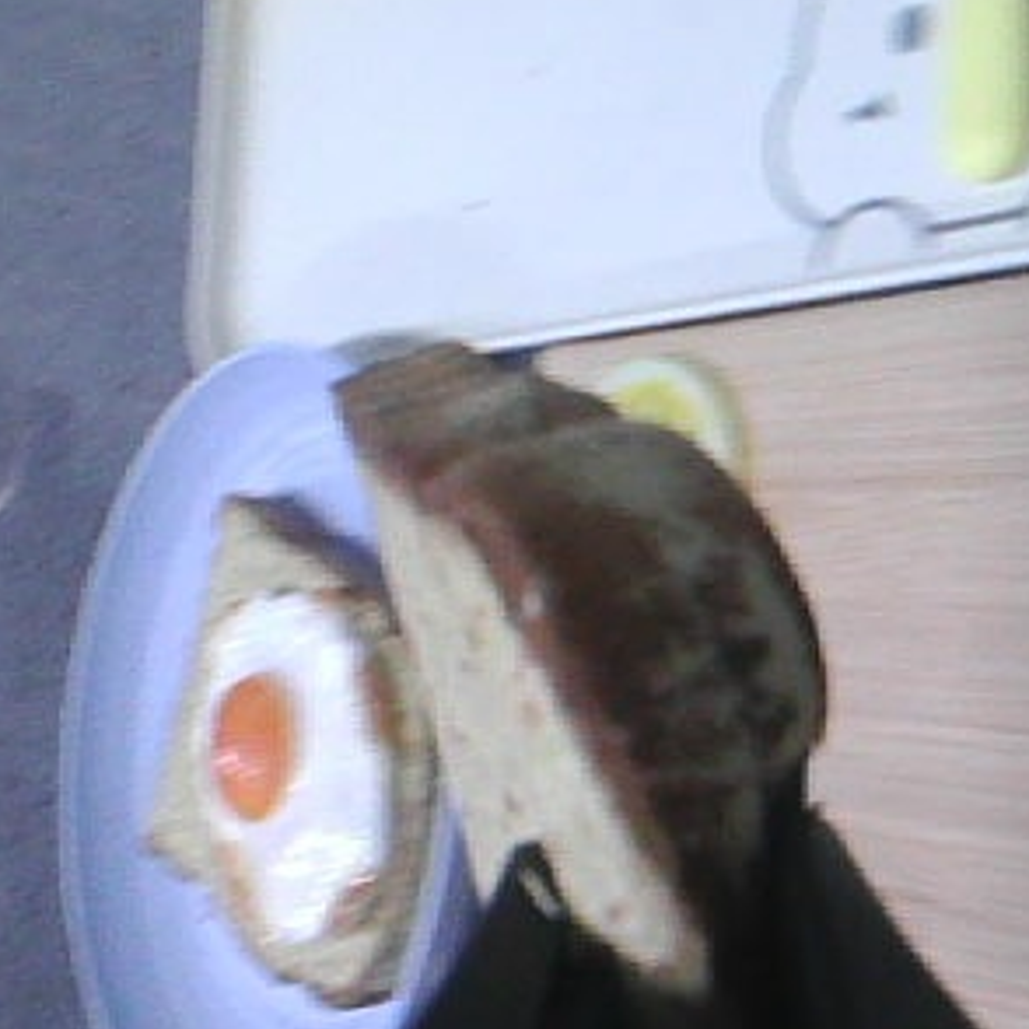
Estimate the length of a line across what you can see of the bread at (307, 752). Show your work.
Real size ≈ 10.8 cm
Opposite edges: (261, 959), (353, 549)
Apparent size = √((353 − 261)² + (959 − 549)²) = 420 px
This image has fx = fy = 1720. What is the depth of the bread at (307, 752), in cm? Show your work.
Depth = focal length × real size ÷ apparent size = 1720 × 10.8 ÷ 420 = 44.2 cm
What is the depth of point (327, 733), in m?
0.427
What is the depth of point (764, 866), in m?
0.104
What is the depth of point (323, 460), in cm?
48.6
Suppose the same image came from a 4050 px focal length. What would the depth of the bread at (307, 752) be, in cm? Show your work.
Depth = focal length × real size ÷ apparent size = 4050 × 10.8 ÷ 420 = 104.1 cm
